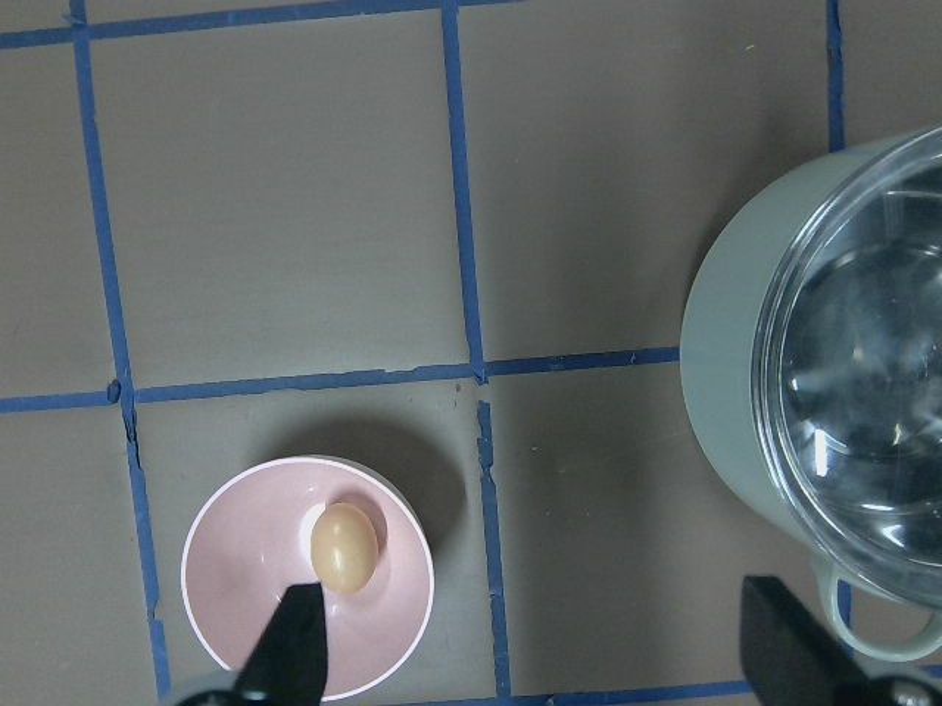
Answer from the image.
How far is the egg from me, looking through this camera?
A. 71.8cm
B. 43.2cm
B
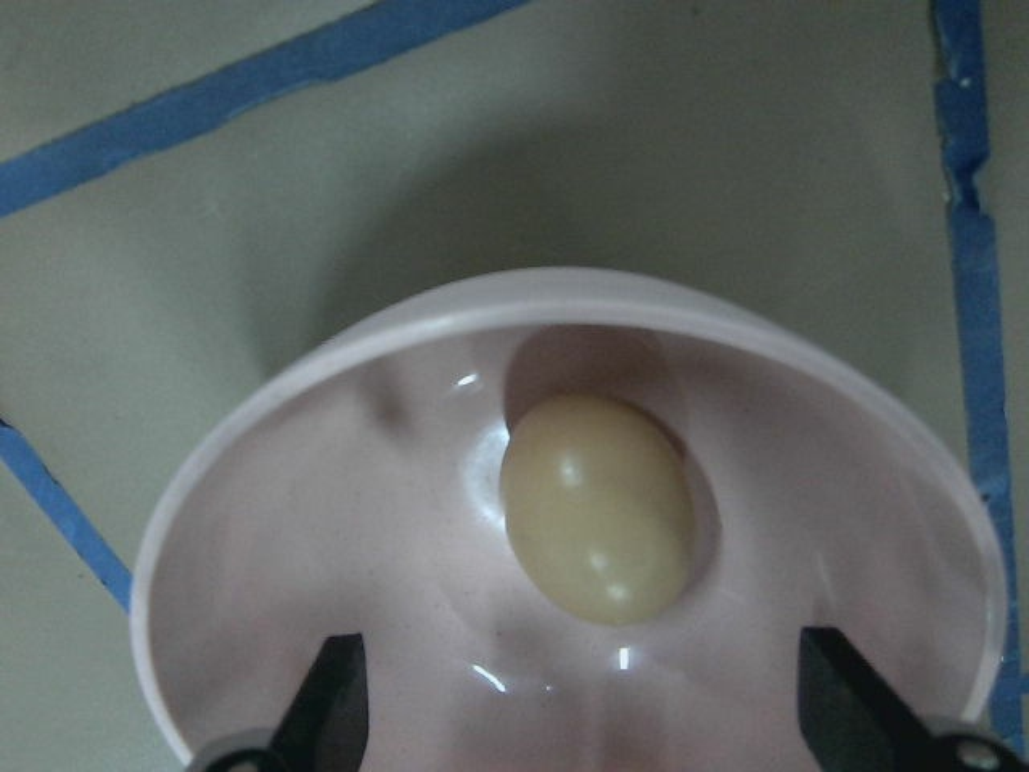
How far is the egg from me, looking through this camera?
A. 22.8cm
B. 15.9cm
B
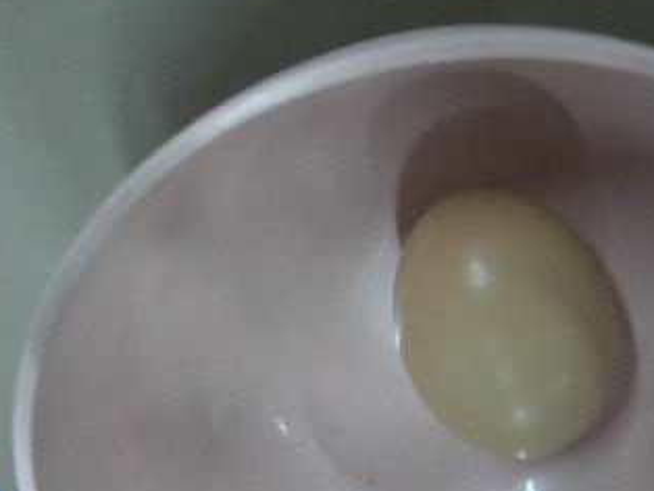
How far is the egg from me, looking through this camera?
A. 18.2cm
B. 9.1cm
A
